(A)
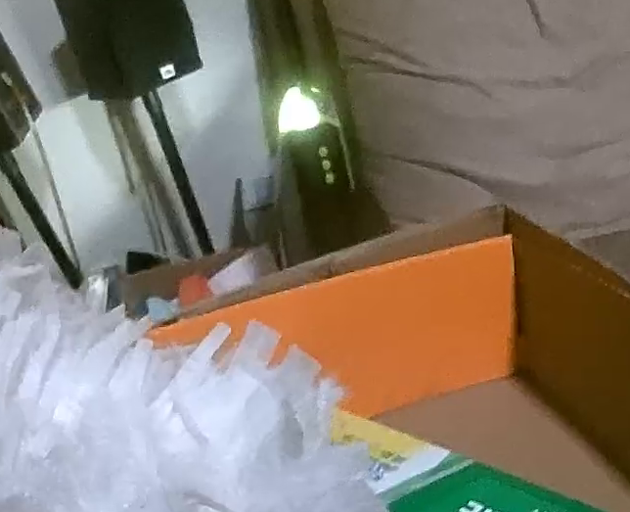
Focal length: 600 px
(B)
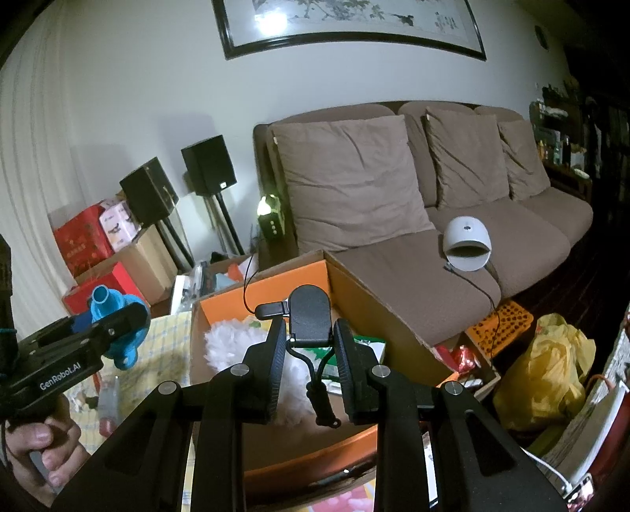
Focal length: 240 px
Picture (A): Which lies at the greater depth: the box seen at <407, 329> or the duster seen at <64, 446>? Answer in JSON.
{"estimate": "box"}
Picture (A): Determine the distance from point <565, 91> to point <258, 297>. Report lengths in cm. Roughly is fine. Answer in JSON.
{"estimate_cm": 64}
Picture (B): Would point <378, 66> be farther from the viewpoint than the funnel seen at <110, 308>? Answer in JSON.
{"estimate": true}
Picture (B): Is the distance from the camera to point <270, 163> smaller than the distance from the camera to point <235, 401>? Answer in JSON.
{"estimate": false}
